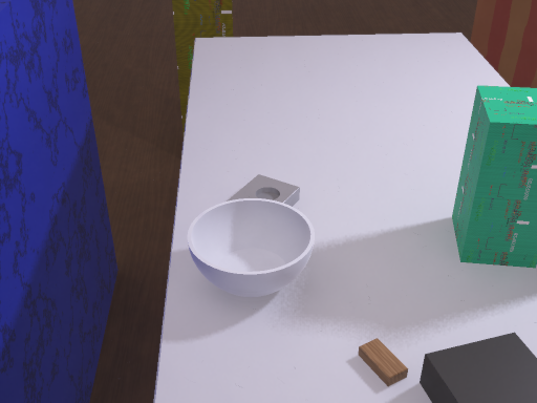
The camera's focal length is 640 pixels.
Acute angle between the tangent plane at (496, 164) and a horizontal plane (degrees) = 90
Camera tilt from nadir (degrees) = 56
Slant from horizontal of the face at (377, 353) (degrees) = 0
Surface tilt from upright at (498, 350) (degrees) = 90
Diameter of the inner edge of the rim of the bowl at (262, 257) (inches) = 6
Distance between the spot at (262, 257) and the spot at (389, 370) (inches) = 9
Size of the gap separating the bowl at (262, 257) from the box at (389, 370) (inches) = 4
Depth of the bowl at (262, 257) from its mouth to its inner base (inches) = 2
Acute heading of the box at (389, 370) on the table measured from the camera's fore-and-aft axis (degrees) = 30
